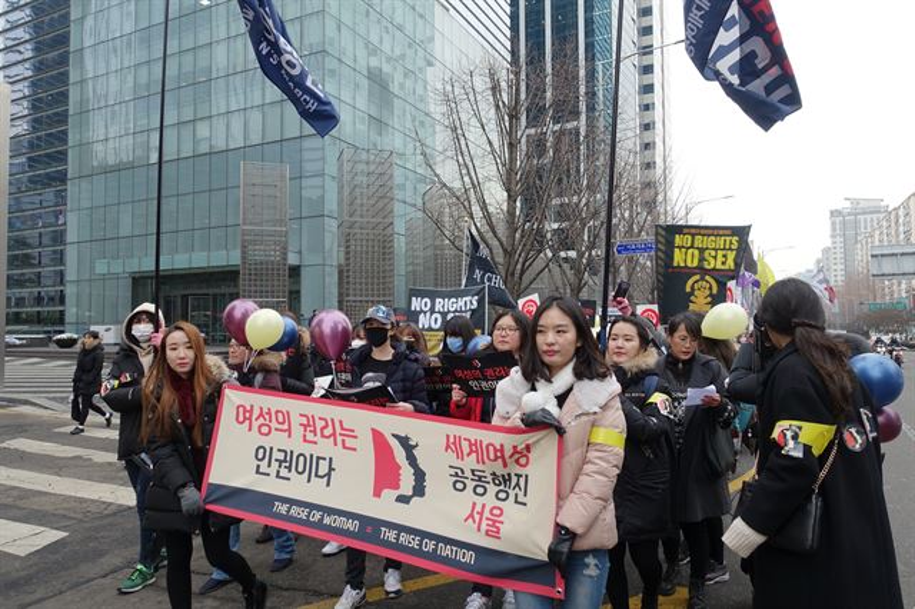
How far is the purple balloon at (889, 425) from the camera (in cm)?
328.5
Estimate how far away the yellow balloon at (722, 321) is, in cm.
497.3
